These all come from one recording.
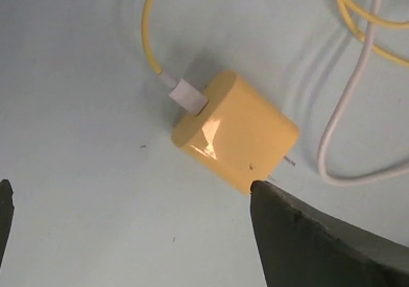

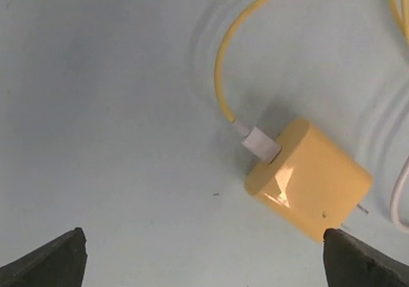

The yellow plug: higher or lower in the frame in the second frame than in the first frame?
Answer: lower
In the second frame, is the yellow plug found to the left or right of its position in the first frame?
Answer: right
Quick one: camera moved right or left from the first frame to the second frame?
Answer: left
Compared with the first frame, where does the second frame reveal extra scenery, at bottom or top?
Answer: top
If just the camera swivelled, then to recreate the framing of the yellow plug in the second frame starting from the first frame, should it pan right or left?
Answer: left
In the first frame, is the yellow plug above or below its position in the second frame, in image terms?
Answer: above
